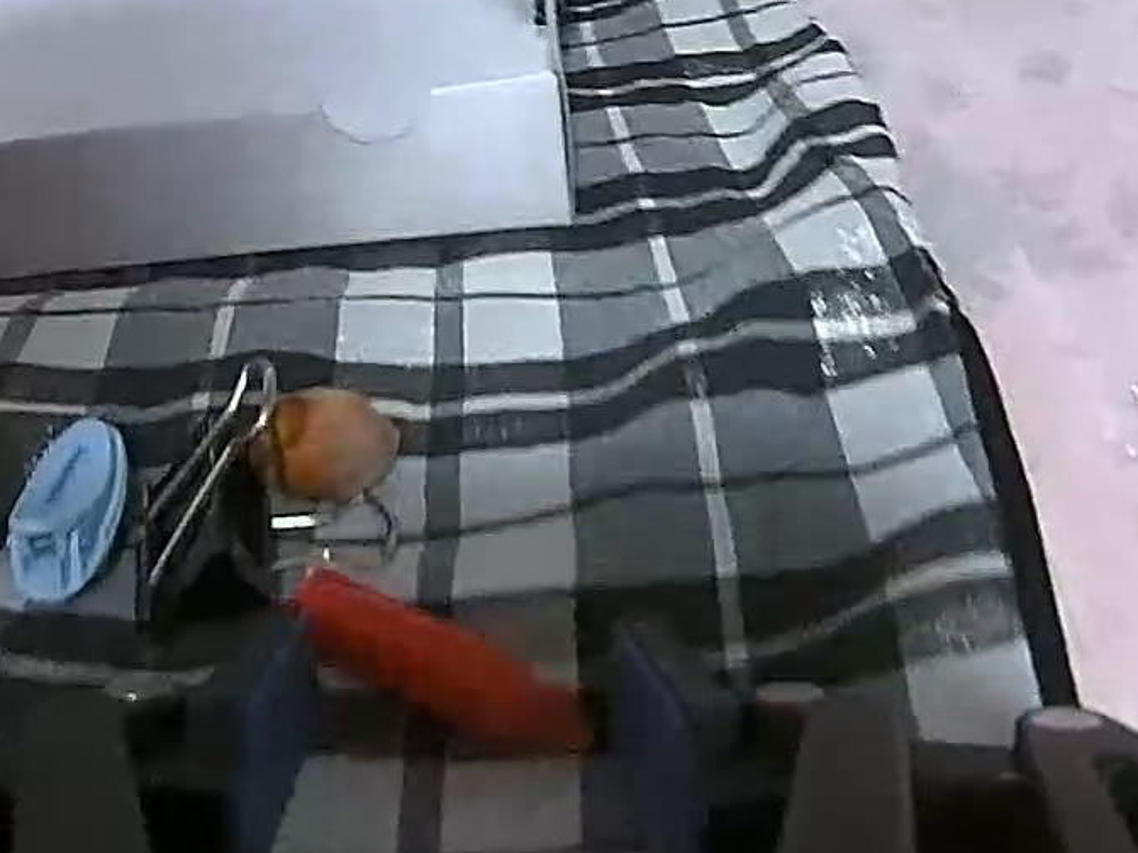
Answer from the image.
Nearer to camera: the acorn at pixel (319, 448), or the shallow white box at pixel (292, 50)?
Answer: acorn
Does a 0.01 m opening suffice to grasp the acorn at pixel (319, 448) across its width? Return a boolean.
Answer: False
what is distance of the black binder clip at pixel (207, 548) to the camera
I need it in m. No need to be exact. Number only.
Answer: 0.18
